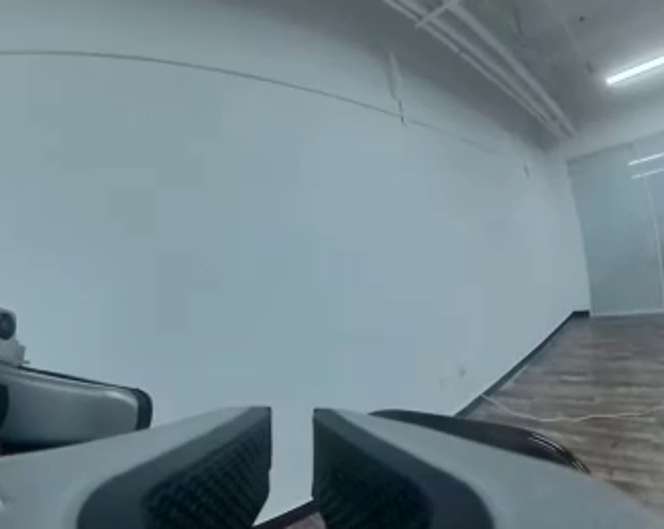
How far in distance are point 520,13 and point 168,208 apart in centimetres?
357.6

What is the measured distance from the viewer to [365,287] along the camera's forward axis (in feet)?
4.918

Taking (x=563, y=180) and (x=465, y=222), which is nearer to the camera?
(x=465, y=222)

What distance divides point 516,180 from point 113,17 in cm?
339.5

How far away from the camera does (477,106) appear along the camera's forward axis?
2.544 meters

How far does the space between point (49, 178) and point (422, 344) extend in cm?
189.4

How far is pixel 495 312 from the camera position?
90.26 inches

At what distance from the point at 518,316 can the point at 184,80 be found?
2.961 meters

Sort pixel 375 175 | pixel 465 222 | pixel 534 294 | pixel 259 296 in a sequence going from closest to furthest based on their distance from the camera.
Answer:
pixel 259 296
pixel 375 175
pixel 465 222
pixel 534 294

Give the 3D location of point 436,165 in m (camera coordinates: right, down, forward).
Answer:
(0.713, -0.655, 1.988)

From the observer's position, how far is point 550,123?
3.041 meters

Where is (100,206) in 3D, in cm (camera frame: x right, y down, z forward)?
(-76.9, -19.3, 84.9)

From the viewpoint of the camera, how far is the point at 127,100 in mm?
902

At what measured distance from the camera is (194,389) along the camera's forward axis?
3.254 feet

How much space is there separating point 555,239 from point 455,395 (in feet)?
9.044

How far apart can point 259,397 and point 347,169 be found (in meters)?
1.127

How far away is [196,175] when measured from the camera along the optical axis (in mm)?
1057

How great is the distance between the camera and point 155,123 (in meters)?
0.969

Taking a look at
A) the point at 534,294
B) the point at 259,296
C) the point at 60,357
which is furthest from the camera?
the point at 534,294

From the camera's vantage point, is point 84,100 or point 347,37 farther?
point 347,37

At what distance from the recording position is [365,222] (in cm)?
154.0

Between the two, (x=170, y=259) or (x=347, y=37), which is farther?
(x=347, y=37)

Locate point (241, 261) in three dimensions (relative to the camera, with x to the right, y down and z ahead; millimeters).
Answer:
(-345, -10, 1141)
